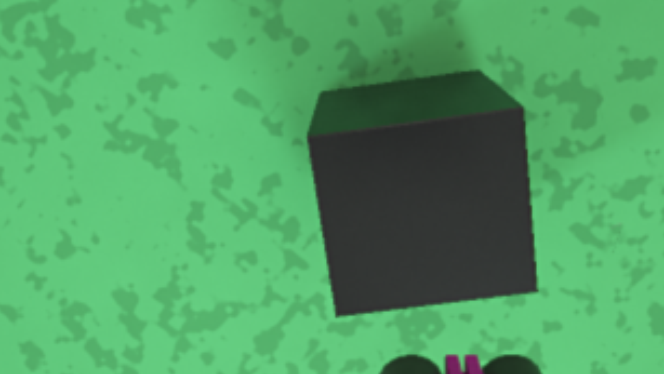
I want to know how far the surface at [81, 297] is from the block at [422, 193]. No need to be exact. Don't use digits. Fifteen centimetres
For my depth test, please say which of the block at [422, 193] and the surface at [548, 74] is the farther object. The surface at [548, 74]
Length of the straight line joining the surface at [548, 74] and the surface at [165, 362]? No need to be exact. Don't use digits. Seventeen centimetres
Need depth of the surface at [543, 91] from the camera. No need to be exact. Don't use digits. Twenty-five centimetres
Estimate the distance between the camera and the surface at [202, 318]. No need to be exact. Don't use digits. Twenty-eight centimetres
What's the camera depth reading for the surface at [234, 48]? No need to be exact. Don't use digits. Twenty-five centimetres
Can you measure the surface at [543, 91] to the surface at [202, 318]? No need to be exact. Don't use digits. Fourteen centimetres
